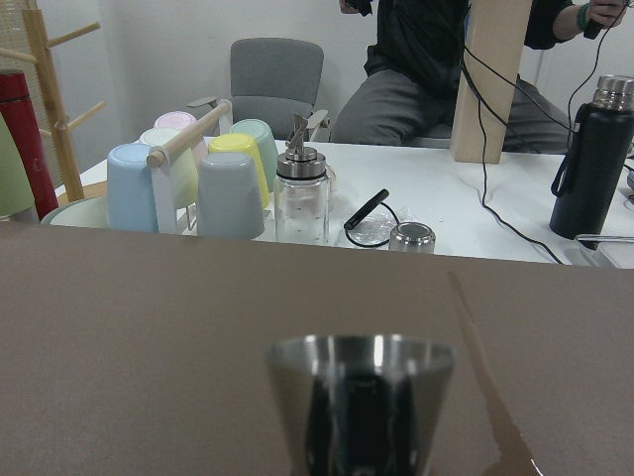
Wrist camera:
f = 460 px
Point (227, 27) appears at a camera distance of 2067 mm.
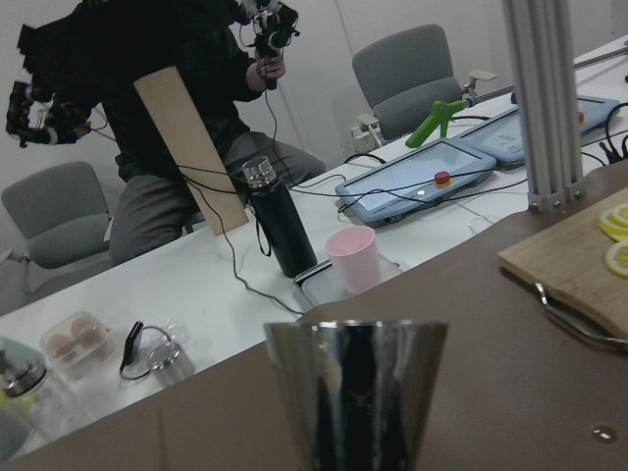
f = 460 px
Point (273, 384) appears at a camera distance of 394 mm.
